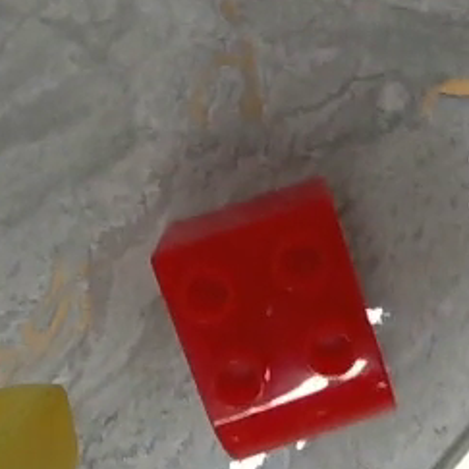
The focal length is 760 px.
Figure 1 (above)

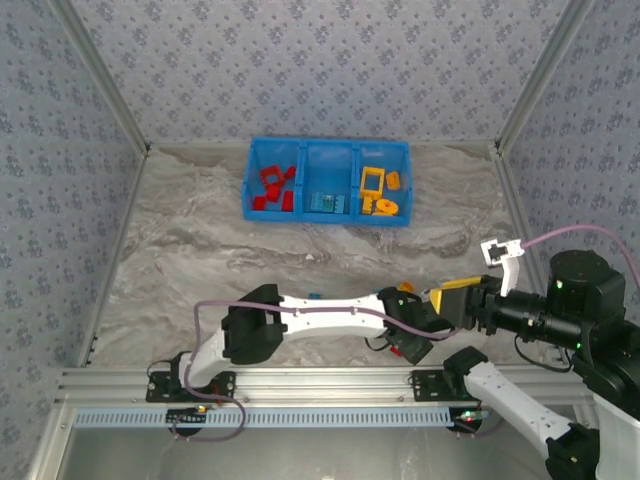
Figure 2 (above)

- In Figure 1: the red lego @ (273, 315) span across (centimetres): 3.1
